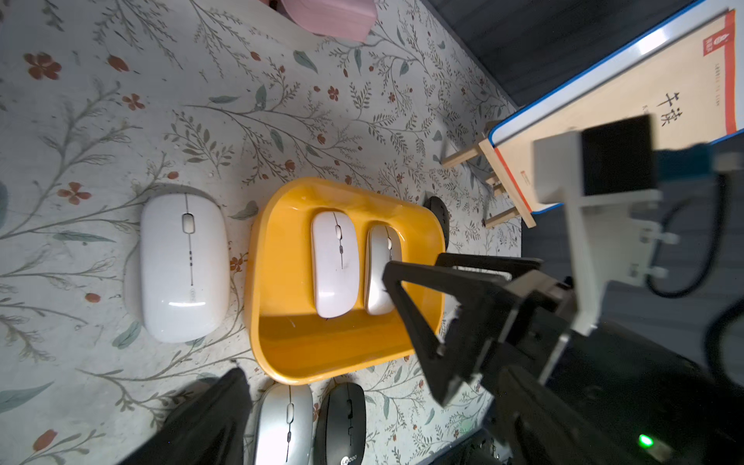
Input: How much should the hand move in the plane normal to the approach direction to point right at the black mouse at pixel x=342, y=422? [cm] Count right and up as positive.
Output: -3.1, -21.2
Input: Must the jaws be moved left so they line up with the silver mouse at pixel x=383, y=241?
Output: No.
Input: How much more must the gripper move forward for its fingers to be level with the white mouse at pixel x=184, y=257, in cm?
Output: 10.2
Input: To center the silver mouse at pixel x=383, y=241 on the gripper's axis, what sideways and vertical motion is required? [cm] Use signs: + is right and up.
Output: 1.7, -7.2
